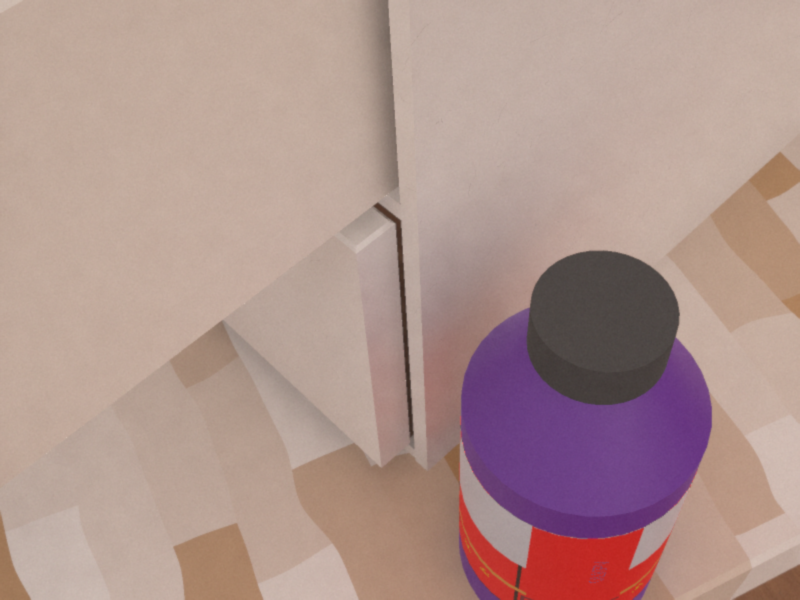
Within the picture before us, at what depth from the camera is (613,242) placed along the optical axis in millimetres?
331

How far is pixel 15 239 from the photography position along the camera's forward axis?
0.542ft

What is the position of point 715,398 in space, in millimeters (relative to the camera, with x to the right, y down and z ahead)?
(101, 32, 344)

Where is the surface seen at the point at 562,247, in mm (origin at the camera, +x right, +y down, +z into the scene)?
(46, -15, 303)

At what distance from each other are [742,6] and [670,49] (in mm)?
34

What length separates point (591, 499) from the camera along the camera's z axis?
230mm

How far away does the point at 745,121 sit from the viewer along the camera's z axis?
35.3cm

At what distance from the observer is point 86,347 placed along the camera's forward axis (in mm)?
193

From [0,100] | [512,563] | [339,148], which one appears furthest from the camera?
[512,563]

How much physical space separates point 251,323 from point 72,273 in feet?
0.519

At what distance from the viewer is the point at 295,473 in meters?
0.334

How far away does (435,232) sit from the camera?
0.793ft

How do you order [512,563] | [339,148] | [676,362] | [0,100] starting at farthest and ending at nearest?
1. [512,563]
2. [676,362]
3. [339,148]
4. [0,100]

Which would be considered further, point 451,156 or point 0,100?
point 451,156

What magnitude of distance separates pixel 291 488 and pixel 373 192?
0.431ft

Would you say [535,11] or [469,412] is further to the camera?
[469,412]

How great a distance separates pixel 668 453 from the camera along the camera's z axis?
0.758 feet

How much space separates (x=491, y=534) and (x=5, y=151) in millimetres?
157

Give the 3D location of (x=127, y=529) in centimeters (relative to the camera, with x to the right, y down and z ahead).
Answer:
(-8.3, 7.0, 32.6)

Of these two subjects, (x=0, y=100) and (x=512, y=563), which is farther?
(x=512, y=563)

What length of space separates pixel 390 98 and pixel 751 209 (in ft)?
0.704

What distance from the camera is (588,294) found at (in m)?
0.220

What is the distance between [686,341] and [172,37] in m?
0.238
